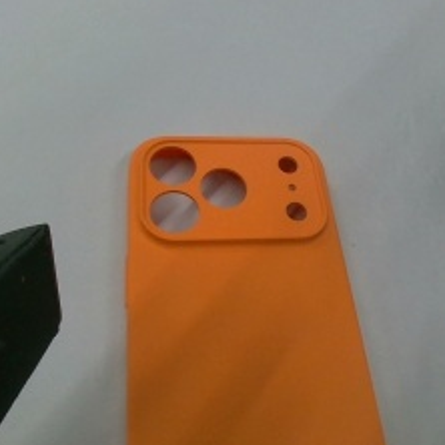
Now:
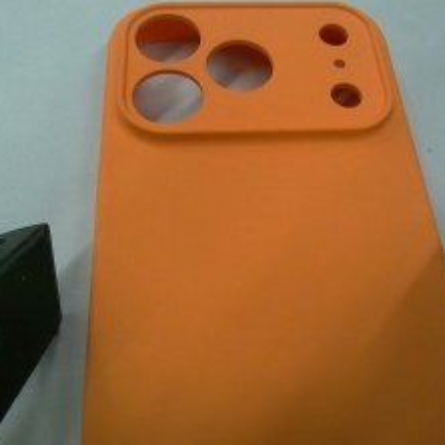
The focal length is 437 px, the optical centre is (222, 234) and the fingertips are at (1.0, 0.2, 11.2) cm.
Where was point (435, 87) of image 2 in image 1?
[358, 197]
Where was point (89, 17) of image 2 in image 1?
[108, 135]
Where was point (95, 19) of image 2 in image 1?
[112, 137]
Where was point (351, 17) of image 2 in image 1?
[300, 151]
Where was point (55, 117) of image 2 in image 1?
[86, 217]
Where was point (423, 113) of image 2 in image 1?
[350, 216]
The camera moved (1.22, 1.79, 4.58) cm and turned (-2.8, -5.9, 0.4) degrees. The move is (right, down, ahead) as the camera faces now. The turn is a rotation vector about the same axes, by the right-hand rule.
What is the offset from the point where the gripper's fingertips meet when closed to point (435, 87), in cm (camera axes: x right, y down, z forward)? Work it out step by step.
Same point in image 1: (358, 197)
Lens distortion: small
Without the rotation = (358, 197) rotated by (2.8, 5.9, -0.4) degrees = (410, 172)
Parallax in y = 172 - 87 = 85 px
Pixels from centre = 172 - 234 = -62 px
Depth = (focal length * move down - pixels from centre * move ahead) / parallax = (437 * 1.79 - (-62) * 4.58) / 85 = (782.23 - (-283.96)) / 85 = 1066.19 / 85 = 12.5 cm
Right of the camera = (x - centre x) * depth / focal length = (435 - 222) * 12.5 / 437 = 6.1 cm
Down from the camera = (y - centre y) * depth / focal length = (87 - 234) * 12.5 / 437 = -4.2 cm
Offset = (right, down, depth) - fingertips = (6.1, -4.2, 12.5) - (1.0, 0.2, 11.2) = (5.1, -4.4, 1.3) cm
Between the fingers? no
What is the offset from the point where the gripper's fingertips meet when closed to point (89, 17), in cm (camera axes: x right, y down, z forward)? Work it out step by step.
Same point in image 1: (108, 135)
Lens distortion: small
Without the rotation = (108, 135) rotated by (2.8, 5.9, -0.4) degrees = (153, 115)
Parallax in y = 115 - 17 = 98 px
Pixels from centre = 115 - 234 = -119 px
Depth = (focal length * move down - pixels from centre * move ahead) / parallax = (437 * 1.79 - (-119) * 4.58) / 98 = (782.23 - (-545.02)) / 98 = 1327.25 / 98 = 13.5 cm
Right of the camera = (x - centre x) * depth / focal length = (89 - 222) * 13.5 / 437 = -4.1 cm
Down from the camera = (y - centre y) * depth / focal length = (17 - 234) * 13.5 / 437 = -6.7 cm
Offset = (right, down, depth) - fingertips = (-4.1, -6.7, 13.5) - (1.0, 0.2, 11.2) = (-5.1, -6.9, 2.3) cm
Between the fingers? no
